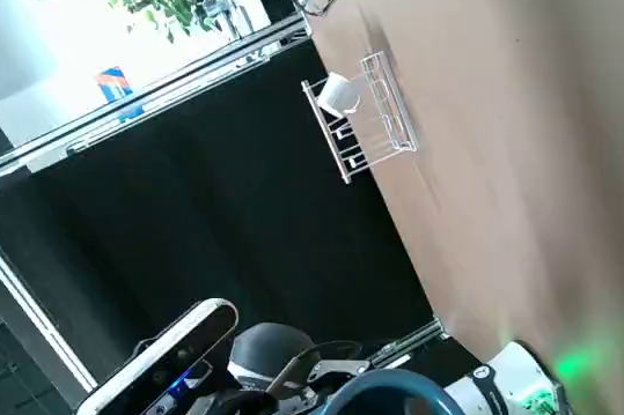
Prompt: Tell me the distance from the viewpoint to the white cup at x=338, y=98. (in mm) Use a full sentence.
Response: From the lens, the white cup at x=338, y=98 is about 954 millimeters away.

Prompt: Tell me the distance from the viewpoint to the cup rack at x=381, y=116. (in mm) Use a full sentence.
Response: From the lens, the cup rack at x=381, y=116 is about 1131 millimeters away.

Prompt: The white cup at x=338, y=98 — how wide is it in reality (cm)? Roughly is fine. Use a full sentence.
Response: A gripper closing on the white cup at x=338, y=98 needs an opening of about 8 centimeters.

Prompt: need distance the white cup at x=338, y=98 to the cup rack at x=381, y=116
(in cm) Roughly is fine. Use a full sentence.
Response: In the real scene, the white cup at x=338, y=98 and the cup rack at x=381, y=116 are separated by 21 centimeters, point to point.

